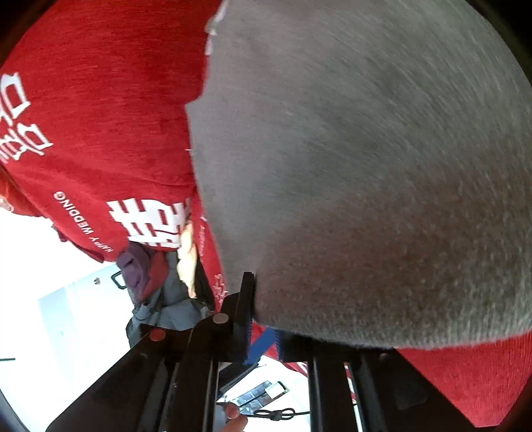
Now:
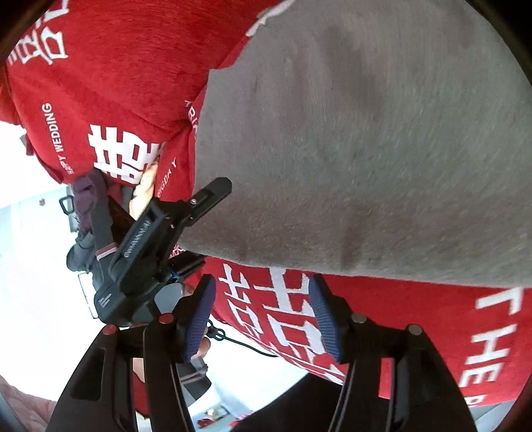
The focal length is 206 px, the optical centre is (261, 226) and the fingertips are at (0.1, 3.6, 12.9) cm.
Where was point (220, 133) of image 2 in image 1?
[218, 168]
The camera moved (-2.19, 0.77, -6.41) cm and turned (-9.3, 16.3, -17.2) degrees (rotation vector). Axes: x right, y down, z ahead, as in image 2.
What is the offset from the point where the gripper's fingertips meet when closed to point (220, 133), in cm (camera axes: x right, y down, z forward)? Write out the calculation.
Same point in image 1: (218, 168)
Lens distortion: small
Corrected for the turn = (218, 168) rotated by (9.3, -16.3, 17.2) degrees = (175, 100)
Parallax in x = 175 - 220 = -45 px
Pixels from centre = 175 - 261 = -86 px
Depth = (focal length * move right - pixels from centre * move ahead) / parallax = (206 * (-2.19) - (-86) * (-6.41)) / (-45) = (-451.14 - 551.26) / (-45) = -1002.4 / (-45) = 22.3 cm
Right of the camera ~ -4.8 cm
Down from the camera ~ -11.2 cm
Offset = (right, down, depth) - fingertips = (-4.8, -11.2, 22.3) - (0.1, 3.6, 12.9) = (-4.9, -14.8, 9.4) cm
Would the fingertips close on that exact spot? no
